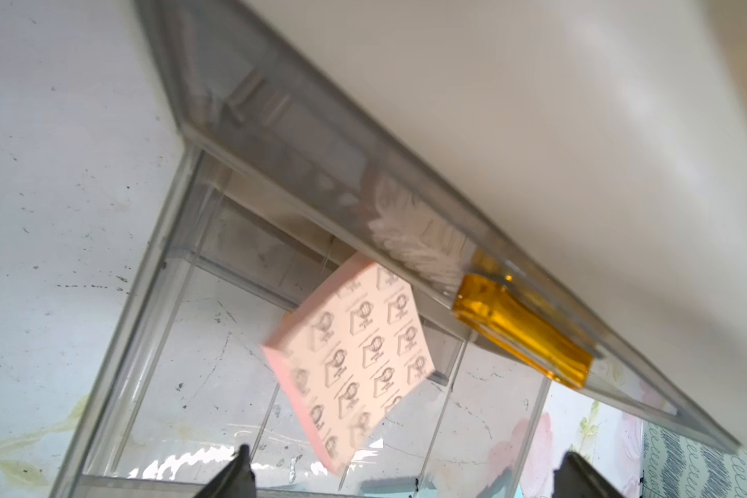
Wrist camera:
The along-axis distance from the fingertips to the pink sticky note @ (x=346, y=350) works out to 7 cm.
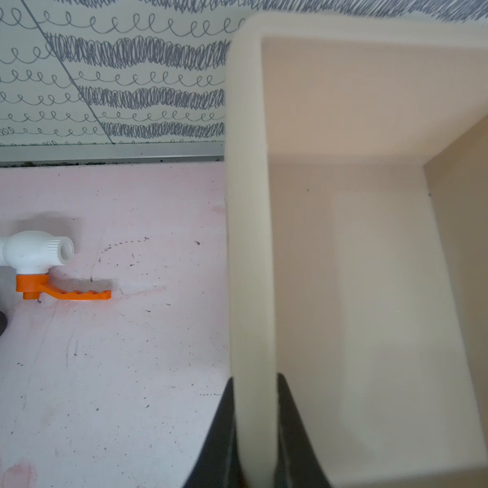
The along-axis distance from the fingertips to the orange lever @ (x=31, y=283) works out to 17 cm.
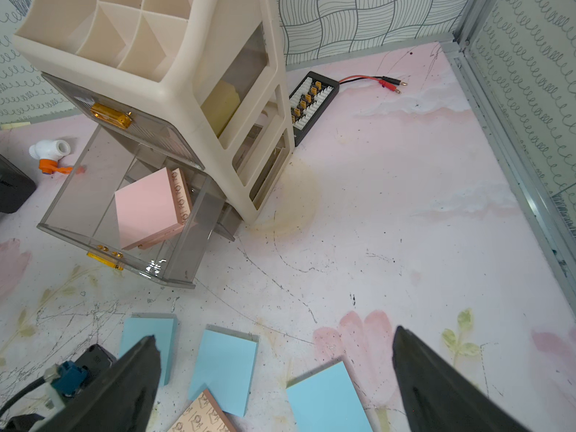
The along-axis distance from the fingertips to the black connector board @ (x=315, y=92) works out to 44 cm.
